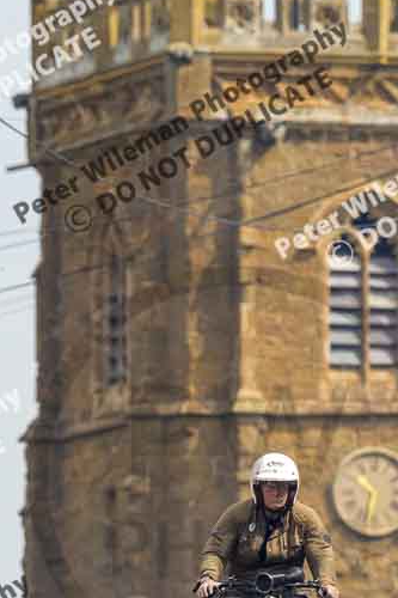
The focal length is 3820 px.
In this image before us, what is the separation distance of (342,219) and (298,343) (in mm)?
2439

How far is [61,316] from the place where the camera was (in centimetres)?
7341

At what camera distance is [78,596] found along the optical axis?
72384mm

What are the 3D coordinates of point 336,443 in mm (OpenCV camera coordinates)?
(2529, 2651, 70218)

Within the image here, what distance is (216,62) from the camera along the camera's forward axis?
70.1 meters

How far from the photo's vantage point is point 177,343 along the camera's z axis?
70.2m

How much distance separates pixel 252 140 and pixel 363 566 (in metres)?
8.04

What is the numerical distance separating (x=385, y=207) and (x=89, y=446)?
24.1ft

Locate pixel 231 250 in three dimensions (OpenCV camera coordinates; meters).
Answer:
(0.59, -0.89, 69.88)

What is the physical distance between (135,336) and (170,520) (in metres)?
3.57

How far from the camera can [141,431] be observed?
70507 millimetres

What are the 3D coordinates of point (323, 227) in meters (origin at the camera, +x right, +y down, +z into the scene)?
(2.29, -1.31, 70.36)

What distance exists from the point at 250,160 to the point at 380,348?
14.4 ft

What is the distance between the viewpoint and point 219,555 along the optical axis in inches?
997

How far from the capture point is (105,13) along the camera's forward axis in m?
72.5

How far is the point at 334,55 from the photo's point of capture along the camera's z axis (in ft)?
232

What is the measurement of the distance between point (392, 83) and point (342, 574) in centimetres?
921

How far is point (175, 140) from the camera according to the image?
70207 mm
